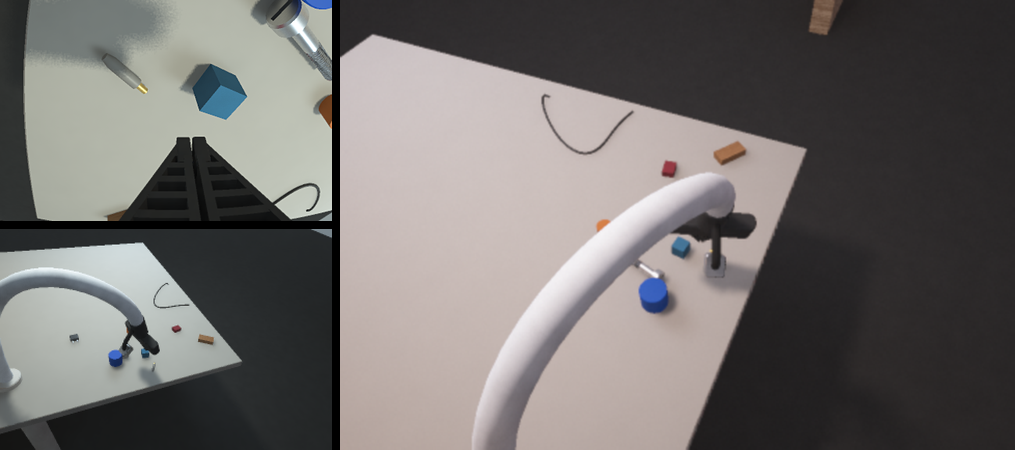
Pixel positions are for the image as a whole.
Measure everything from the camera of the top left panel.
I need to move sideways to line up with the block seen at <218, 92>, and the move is one inch to the right.
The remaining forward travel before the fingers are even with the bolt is two inches.
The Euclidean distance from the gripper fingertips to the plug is three inches.
